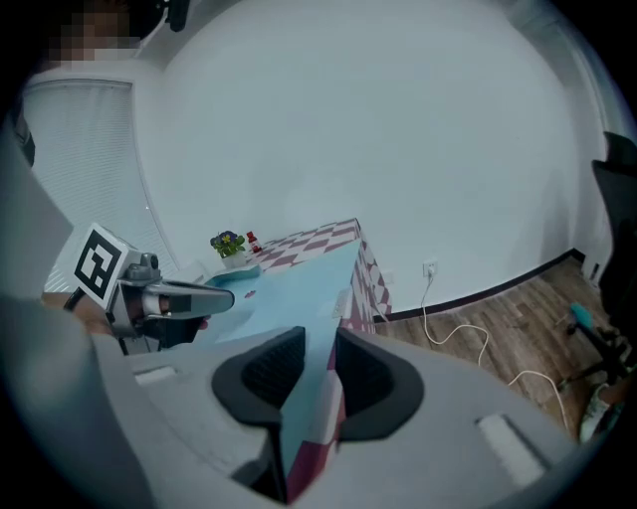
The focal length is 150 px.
The nearer to the camera, of point (453, 237) and point (385, 138), is point (385, 138).
The distance from the camera to point (426, 203) comes out to 0.593 m.
The camera sees point (272, 143) at a depth of 0.608 m.
